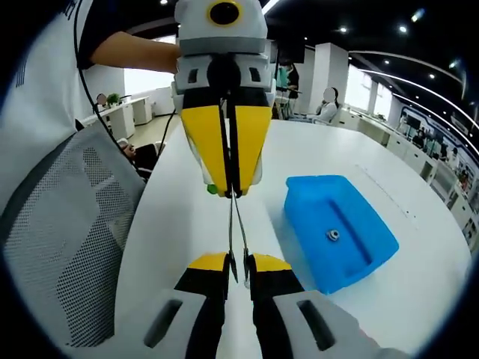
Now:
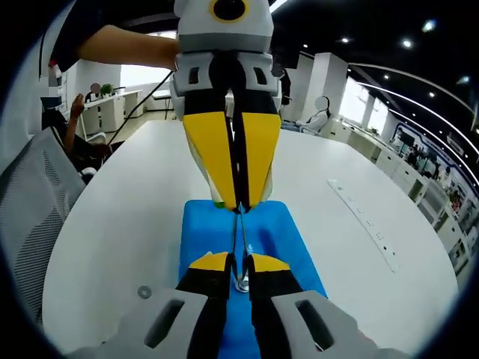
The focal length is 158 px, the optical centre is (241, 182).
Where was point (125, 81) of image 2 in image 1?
[129, 89]
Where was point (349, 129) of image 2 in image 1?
[357, 117]
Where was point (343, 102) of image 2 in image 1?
[348, 91]
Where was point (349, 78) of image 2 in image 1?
[350, 66]
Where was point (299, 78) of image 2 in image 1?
[306, 72]
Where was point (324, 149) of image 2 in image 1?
[344, 138]
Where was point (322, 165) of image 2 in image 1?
[348, 152]
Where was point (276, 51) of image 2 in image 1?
[281, 47]
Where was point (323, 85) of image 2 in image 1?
[327, 76]
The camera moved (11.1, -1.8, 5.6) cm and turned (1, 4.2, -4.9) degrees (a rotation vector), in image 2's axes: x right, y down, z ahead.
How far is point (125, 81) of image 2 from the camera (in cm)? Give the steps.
Match in image 1: (129, 89)
Lens distortion: too large to triangulate
Estimated depth ≈ 274.4 cm
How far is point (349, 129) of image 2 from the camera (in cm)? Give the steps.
Match in image 1: (357, 117)
Lens distortion: too large to triangulate
Estimated depth ≈ 225.3 cm
